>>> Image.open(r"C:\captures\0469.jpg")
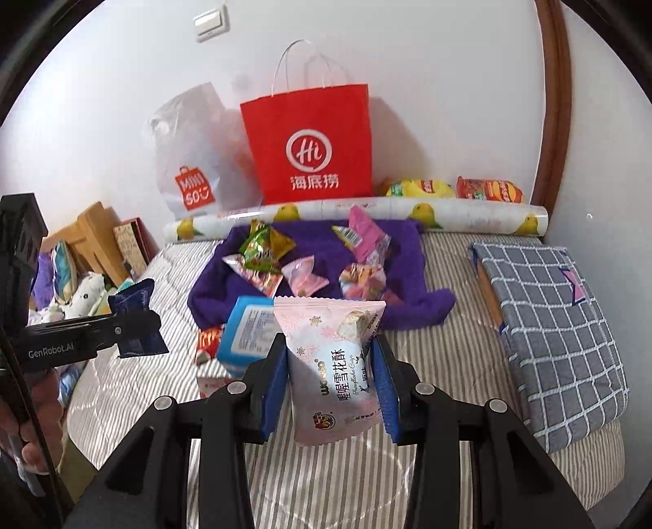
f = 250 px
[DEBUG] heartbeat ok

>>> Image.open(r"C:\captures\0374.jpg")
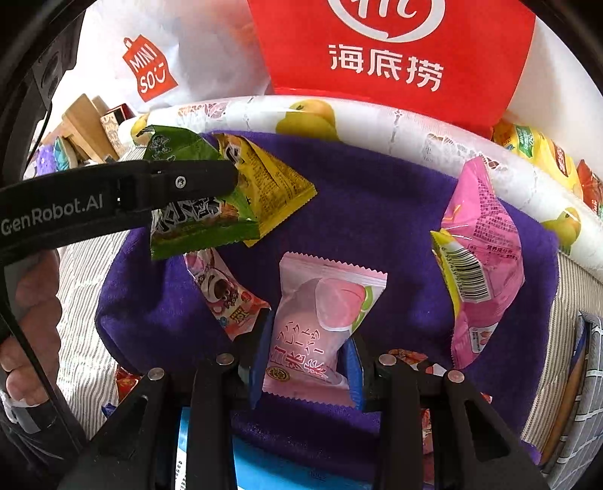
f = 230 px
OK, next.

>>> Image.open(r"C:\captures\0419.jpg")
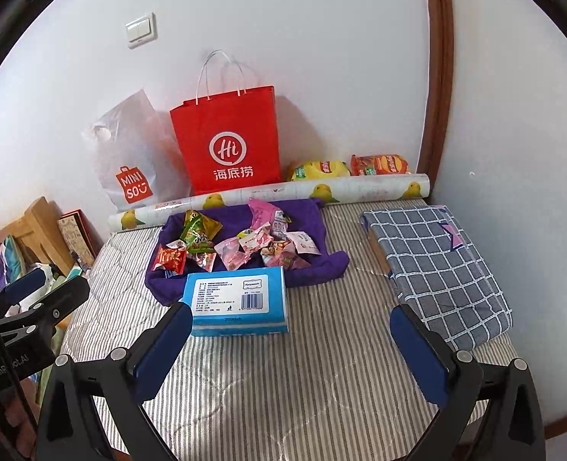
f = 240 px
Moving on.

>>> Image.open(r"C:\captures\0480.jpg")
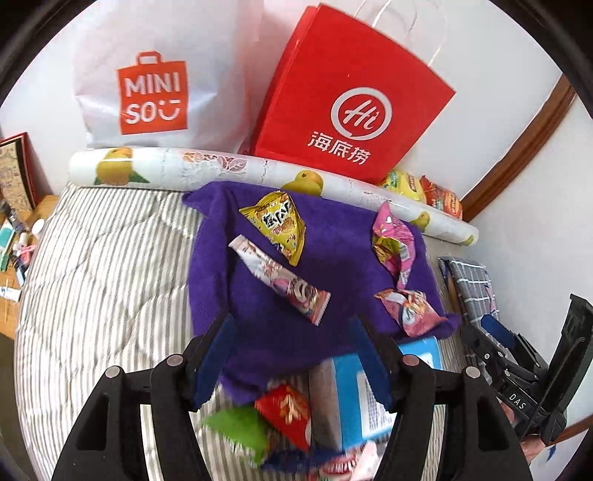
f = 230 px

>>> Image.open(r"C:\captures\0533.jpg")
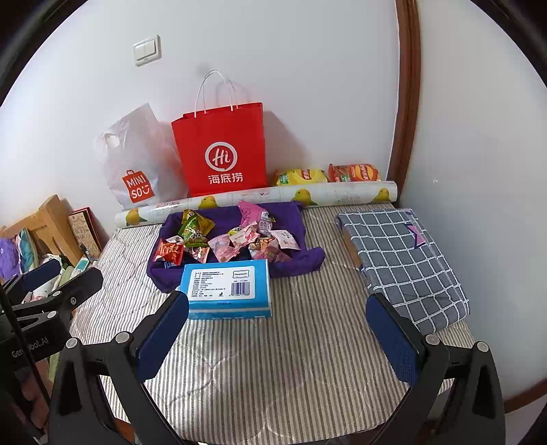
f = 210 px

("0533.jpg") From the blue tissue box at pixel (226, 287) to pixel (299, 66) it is 59 centimetres.
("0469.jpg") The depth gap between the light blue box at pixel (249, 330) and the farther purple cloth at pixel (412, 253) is 11 centimetres.
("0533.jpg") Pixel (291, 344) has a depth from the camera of 31 centimetres.
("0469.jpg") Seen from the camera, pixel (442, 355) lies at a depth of 27 centimetres.
